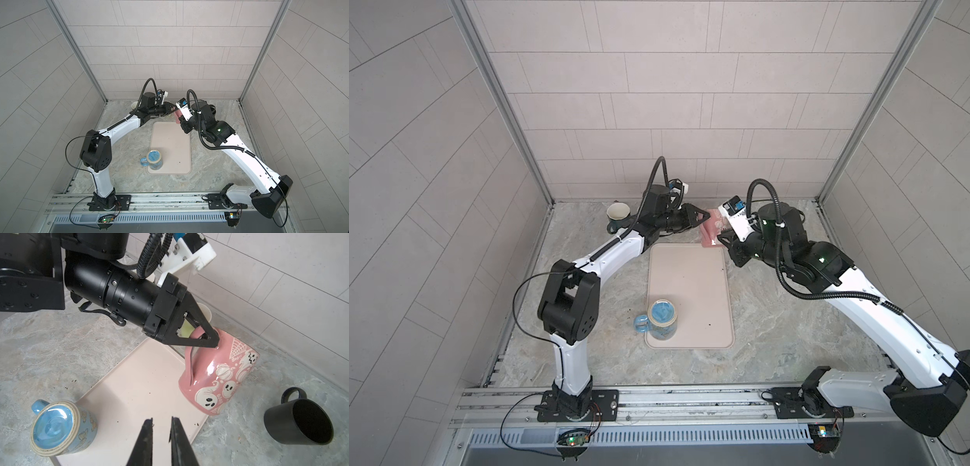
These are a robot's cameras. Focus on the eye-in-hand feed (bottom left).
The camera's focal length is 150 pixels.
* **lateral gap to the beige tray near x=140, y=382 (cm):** 5.6 left
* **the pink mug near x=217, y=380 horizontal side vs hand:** right
